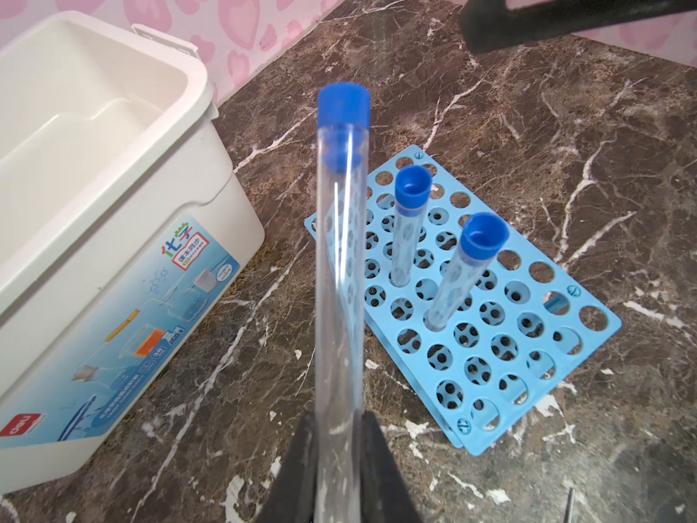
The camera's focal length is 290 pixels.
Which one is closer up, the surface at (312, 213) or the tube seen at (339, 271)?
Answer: The tube seen at (339, 271) is nearer the lens.
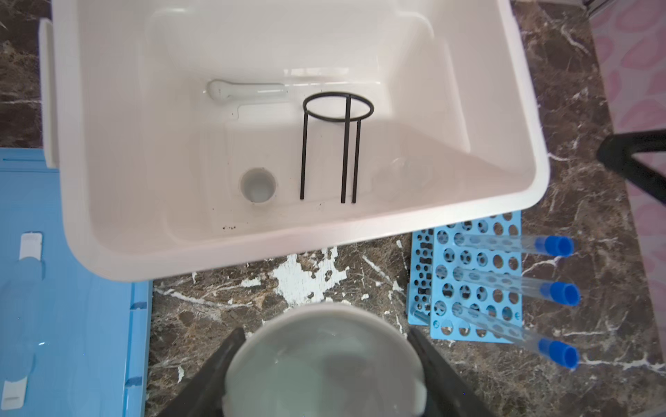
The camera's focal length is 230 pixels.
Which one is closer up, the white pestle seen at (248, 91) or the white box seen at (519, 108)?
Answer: The white box is nearer the lens.
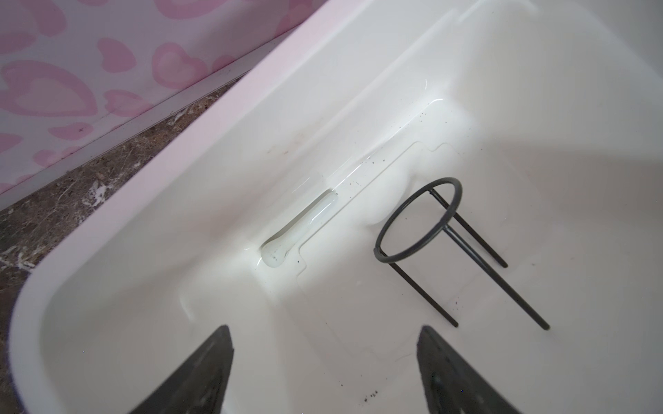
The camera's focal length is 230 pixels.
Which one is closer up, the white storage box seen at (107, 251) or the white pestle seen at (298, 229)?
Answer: The white storage box is nearer the lens.
